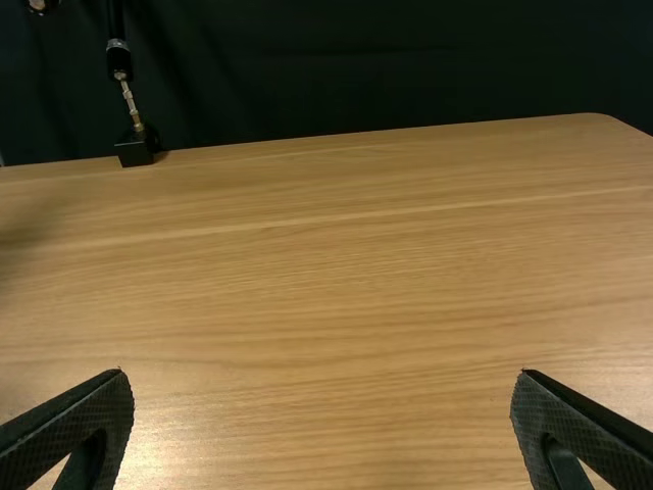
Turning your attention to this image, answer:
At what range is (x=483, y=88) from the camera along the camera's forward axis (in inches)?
25.94

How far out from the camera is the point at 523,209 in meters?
0.403

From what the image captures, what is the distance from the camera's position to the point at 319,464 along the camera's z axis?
0.714 ft

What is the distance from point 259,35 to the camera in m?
0.612

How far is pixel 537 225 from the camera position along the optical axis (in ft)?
1.247

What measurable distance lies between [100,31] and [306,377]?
0.603 m

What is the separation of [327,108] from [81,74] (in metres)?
0.392

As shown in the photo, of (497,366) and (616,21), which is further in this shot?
(616,21)

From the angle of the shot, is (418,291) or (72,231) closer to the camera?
(418,291)

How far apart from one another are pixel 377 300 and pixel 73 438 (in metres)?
0.258

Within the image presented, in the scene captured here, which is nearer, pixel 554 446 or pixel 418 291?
pixel 554 446

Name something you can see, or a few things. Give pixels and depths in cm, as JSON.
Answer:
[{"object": "dark cloth", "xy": [357, 60], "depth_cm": 63.4}]

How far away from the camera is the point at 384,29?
1.998 feet

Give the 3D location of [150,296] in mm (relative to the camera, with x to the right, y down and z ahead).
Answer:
(-146, 43, 339)

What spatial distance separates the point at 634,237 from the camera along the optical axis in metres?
0.355

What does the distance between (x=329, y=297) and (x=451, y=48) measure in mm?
510

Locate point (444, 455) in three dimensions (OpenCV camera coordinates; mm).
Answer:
(69, 115, 216)

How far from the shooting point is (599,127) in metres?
0.554
